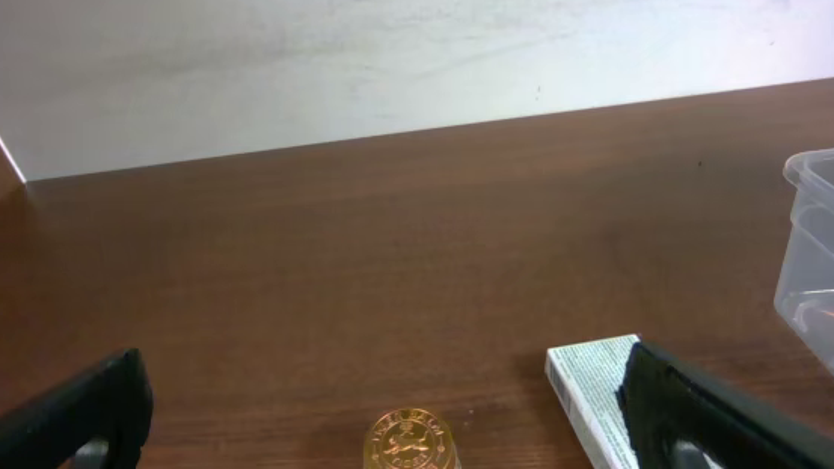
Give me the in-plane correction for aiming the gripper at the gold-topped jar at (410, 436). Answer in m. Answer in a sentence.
You point straight at the gold-topped jar at (410, 436) after moving 0.009 m to the right and 0.110 m down.

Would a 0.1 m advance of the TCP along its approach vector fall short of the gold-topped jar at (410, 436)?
no

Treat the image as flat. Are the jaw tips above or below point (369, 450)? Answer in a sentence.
In the image, the jaw tips are above point (369, 450).

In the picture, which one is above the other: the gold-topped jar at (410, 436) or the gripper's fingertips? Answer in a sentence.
The gripper's fingertips appear above the gold-topped jar at (410, 436) in the picture.

